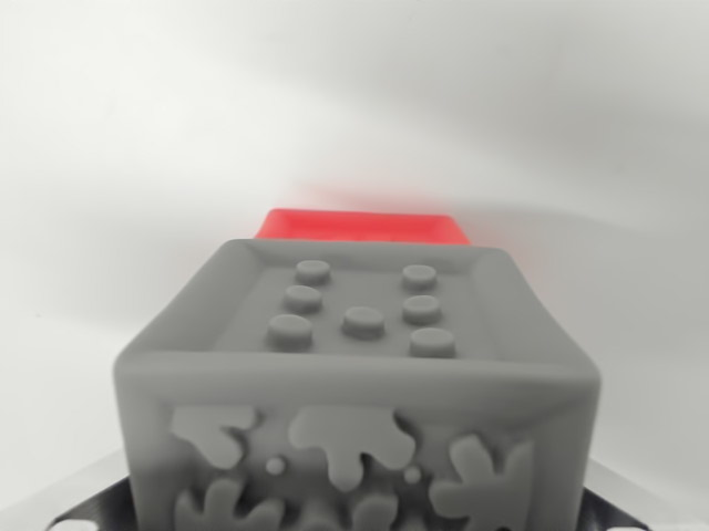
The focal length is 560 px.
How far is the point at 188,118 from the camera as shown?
0.159m

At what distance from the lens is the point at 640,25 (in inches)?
5.93

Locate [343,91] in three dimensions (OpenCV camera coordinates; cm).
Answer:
(-0.5, -4.9, 15.6)

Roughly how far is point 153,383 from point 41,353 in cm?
13.5

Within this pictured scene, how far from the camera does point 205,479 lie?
0.246 feet

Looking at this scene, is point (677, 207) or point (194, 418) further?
point (677, 207)

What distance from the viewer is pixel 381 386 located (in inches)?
2.72

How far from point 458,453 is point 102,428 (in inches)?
6.07

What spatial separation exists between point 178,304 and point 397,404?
0.121 feet

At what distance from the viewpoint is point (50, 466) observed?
0.191 metres

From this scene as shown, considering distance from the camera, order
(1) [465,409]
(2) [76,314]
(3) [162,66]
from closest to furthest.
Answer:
(1) [465,409]
(3) [162,66]
(2) [76,314]

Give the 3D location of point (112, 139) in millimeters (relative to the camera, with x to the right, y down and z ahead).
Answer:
(-71, -36, 161)

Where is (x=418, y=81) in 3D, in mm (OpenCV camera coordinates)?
(15, -51, 155)

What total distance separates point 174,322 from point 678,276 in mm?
151

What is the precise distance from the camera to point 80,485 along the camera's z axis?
0.083m

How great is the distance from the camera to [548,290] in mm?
171

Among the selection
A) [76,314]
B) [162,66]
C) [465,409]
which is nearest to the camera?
[465,409]

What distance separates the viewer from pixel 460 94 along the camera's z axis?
156 millimetres

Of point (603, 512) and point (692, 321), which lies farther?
point (692, 321)

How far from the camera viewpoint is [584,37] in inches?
5.97

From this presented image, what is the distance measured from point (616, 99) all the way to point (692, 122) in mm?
23

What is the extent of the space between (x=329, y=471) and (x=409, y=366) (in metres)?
0.018
